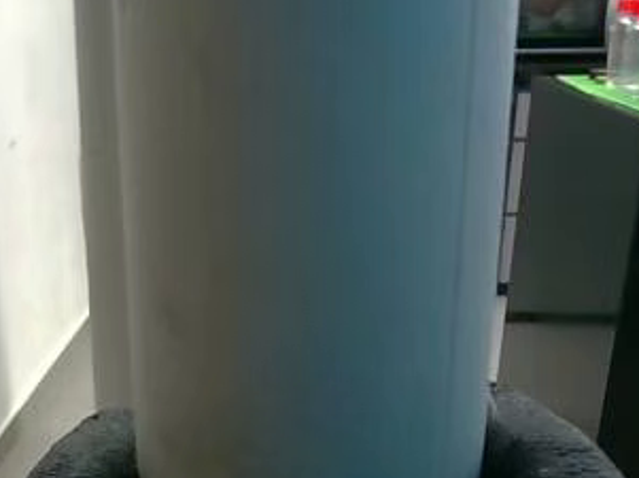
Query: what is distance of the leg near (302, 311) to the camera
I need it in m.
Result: 0.064 metres
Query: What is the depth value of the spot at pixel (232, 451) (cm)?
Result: 6.7 centimetres
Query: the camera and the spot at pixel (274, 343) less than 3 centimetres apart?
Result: Nope
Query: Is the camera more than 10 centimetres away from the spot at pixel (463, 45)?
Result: Nope
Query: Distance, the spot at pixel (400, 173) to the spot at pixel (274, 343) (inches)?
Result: 0.6 inches
